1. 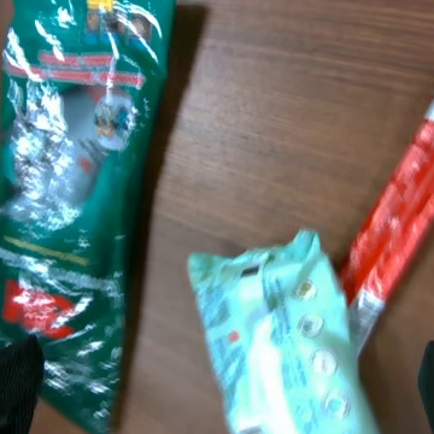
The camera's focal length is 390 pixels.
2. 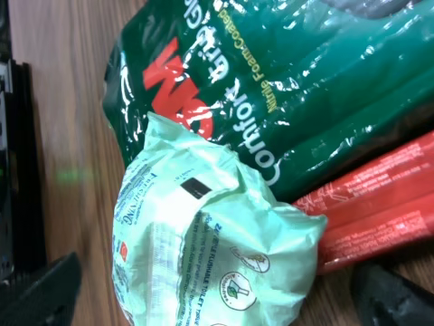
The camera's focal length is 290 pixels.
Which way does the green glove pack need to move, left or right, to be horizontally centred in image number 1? right
